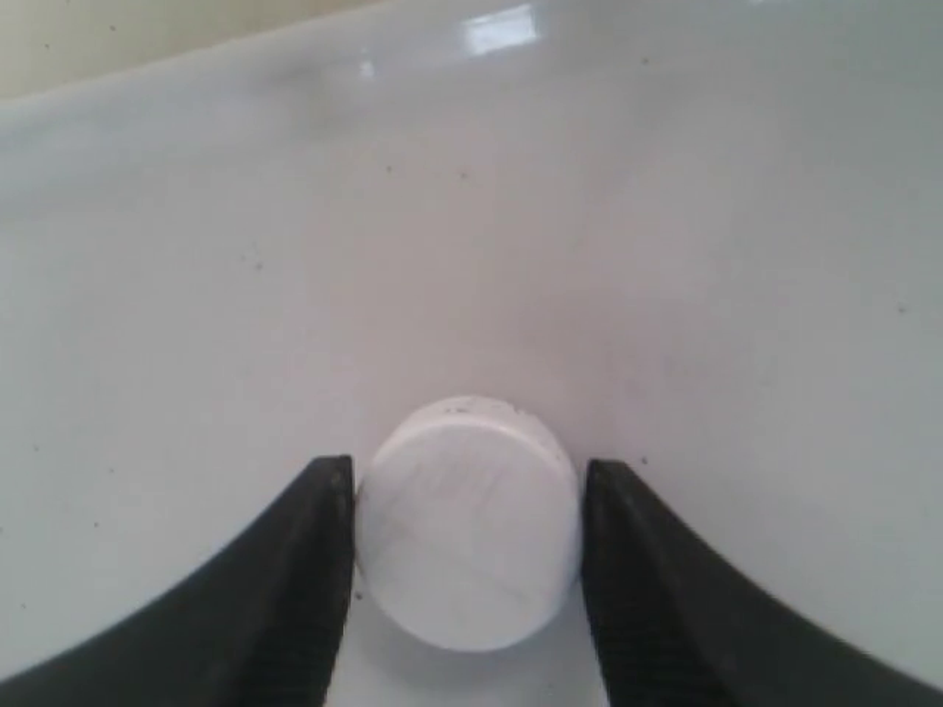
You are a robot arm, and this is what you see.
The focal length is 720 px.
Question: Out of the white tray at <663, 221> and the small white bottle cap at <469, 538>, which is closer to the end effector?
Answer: small white bottle cap

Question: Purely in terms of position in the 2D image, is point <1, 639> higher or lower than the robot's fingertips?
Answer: lower

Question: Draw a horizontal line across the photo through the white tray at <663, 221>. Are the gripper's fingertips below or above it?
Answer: below

